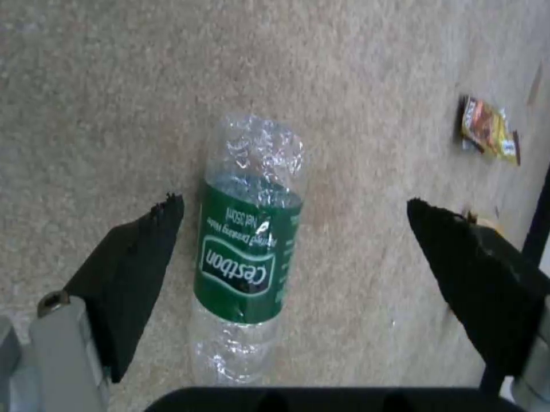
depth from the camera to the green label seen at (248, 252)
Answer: 15.5 cm
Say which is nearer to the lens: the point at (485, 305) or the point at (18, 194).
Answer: The point at (485, 305)
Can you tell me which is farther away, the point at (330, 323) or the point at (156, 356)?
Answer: The point at (330, 323)
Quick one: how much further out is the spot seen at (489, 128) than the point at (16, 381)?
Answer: 39.9 cm
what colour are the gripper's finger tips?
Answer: black
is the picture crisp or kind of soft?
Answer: a bit soft and grainy
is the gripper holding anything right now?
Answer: no, its fingers are open and not holding anything.
